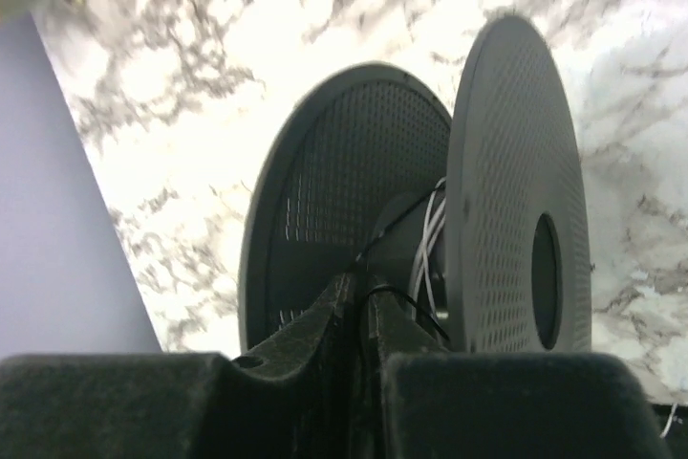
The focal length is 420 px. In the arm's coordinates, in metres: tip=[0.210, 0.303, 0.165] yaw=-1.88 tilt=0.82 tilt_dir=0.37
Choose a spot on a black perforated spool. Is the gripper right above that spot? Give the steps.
Black perforated spool: pixel (357, 153)
Where the gripper would land: (500, 208)
Gap right in the image ≈ -0.017 m
Gap up in the image ≈ 0.045 m
Image right, in the arm's axes = (cos(yaw), sin(yaw)) = (cos(-1.88), sin(-1.88)) = (-0.304, -0.953)
Image up, in the arm's axes = (-sin(yaw), cos(yaw)) = (0.953, -0.304)
Move = gap right × image right + gap up × image up = -0.017 × (-0.304, -0.953) + 0.045 × (0.953, -0.304) = (0.048, 0.003) m
Goal = tip + move = (0.210, 0.303) + (0.048, 0.003) = (0.258, 0.306) m
Distance to move = √(0.048² + 0.003²) = 0.048 m
Lined up (within 0.02 m)? 0.048 ≥ 0.02, so no
